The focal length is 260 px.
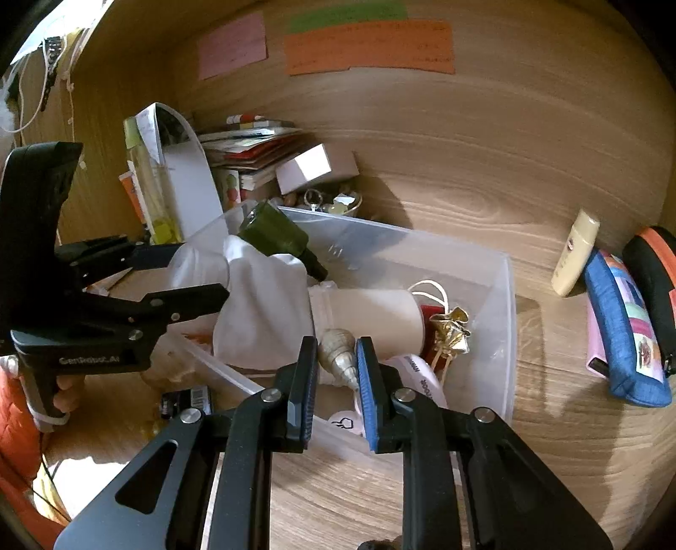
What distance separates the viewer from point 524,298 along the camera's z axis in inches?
8.95

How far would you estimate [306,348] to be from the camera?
0.345 ft

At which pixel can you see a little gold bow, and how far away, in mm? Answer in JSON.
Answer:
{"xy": [454, 326], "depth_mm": 167}

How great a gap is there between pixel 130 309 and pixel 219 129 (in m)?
0.301

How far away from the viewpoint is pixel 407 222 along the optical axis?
322 millimetres

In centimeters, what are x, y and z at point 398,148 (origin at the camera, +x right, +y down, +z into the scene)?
(7.5, -15.6, 27.0)

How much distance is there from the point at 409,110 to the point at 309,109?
12.7 cm

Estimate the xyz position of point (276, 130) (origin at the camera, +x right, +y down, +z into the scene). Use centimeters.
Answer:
(-6.3, -16.7, 24.8)

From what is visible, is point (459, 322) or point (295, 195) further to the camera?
point (295, 195)

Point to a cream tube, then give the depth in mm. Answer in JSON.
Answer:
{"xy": [368, 313], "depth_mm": 152}

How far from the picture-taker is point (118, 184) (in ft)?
0.984

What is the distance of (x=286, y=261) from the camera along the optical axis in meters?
0.181

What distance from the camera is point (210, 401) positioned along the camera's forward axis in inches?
6.50

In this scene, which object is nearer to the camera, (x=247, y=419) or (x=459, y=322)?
(x=247, y=419)

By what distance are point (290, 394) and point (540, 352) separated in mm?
225

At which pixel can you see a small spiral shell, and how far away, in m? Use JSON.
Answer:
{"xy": [338, 356], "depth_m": 0.119}

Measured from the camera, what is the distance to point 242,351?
139mm

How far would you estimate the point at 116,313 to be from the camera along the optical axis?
0.095 metres

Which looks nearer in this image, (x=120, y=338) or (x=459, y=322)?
(x=120, y=338)
